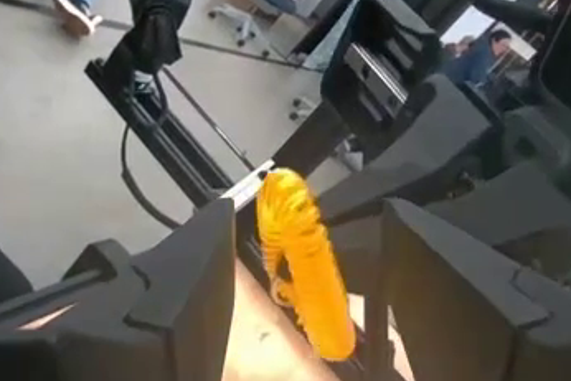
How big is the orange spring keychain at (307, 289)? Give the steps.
Actual size ~ 5.0 cm
Edge pixels: (269, 174), (331, 360)
Size in the image = sqrt((331 - 269)**2 + (360 - 174)**2) = 196 px
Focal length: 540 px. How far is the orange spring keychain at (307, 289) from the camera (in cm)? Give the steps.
Depth = focal length * actual size / size in the image = 540 * 5.0 / 196 = 13.8 cm
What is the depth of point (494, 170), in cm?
17.3
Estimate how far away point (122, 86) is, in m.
0.669
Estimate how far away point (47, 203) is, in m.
1.697
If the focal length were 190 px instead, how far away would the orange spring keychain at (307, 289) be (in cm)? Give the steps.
Depth = focal length * actual size / size in the image = 190 * 5.0 / 196 = 4.8 cm
